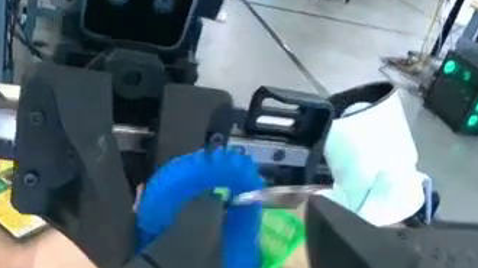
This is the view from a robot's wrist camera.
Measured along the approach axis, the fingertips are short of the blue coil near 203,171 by 2 cm.
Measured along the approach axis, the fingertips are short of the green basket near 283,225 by 36 cm.
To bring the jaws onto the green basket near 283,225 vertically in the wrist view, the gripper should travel 22 cm down.
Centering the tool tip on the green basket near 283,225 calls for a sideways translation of 5 cm to the right.
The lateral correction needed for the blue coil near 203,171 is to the left.
